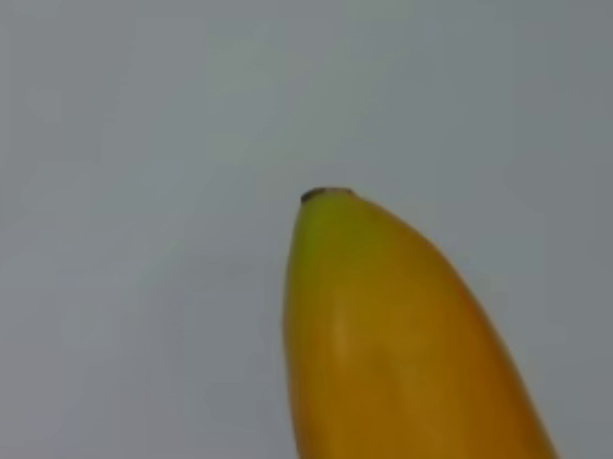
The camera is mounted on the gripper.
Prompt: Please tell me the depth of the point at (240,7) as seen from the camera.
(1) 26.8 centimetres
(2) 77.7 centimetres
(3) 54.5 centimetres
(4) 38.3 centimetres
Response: 3

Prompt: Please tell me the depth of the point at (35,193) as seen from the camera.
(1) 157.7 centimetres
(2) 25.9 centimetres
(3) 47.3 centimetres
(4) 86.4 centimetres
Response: 3

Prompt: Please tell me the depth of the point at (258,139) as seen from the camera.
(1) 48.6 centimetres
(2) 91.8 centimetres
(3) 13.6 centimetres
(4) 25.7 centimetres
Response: 1

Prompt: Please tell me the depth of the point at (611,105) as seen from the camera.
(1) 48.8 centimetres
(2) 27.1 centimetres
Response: 1

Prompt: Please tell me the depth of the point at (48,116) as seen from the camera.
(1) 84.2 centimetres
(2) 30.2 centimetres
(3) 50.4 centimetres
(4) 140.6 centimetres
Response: 3

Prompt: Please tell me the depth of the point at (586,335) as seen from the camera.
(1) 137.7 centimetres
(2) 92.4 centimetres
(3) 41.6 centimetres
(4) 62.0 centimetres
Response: 3

